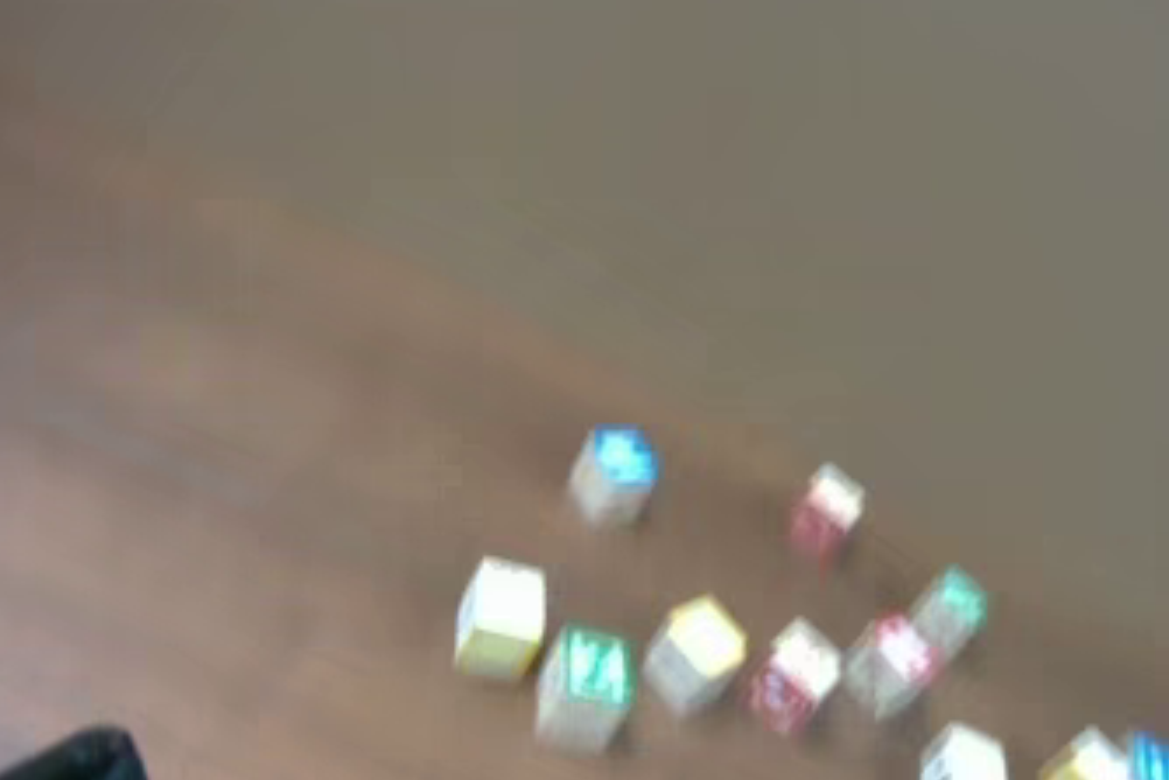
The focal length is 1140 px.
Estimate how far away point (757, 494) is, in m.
0.683
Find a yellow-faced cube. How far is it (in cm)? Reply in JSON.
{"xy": [502, 610], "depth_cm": 47.5}
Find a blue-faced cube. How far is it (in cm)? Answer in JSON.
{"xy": [617, 466], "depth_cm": 59.1}
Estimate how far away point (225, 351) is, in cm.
56.7
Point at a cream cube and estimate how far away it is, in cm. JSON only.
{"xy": [694, 655], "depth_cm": 50.9}
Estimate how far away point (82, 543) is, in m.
0.442
